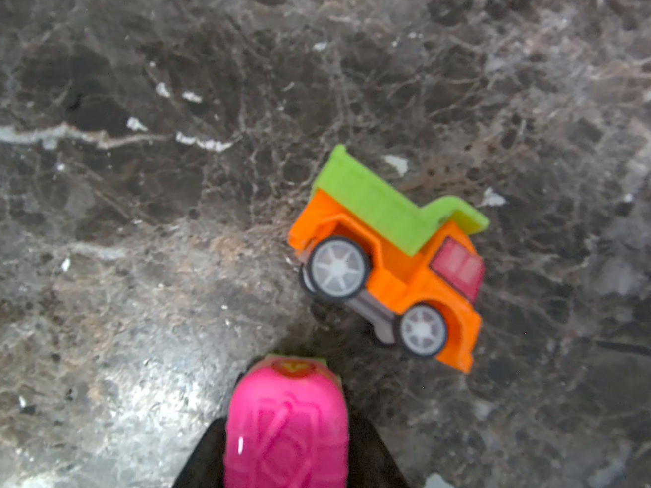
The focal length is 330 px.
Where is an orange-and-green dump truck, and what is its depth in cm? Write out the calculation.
Location: (387, 254)
Edges: (299, 216), (477, 295)
Span in pixels = √((477 − 299)² + (295 − 216)²) = 195 px
Real span ≈ 4.2 cm
Depth = focal length × real span ÷ span in pixels = 330 × 4.2 ÷ 195 = 7.1 cm
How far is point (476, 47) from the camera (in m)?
0.099
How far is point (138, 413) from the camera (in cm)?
10.2
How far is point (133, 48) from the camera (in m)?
0.105
